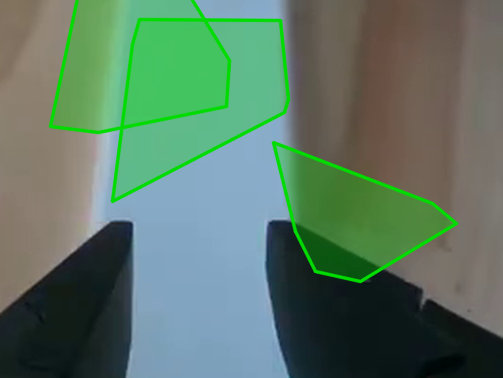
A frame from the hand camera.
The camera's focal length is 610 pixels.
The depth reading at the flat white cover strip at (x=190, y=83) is 18.1 centimetres.
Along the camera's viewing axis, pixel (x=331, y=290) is 8.2 centimetres out.
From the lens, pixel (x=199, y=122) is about 17.6 centimetres away.
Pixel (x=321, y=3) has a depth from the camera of 19.9 centimetres.
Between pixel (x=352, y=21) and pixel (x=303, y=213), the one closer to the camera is pixel (x=303, y=213).
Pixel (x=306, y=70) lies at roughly 18.8 centimetres from the camera.
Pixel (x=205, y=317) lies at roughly 15.3 centimetres from the camera.
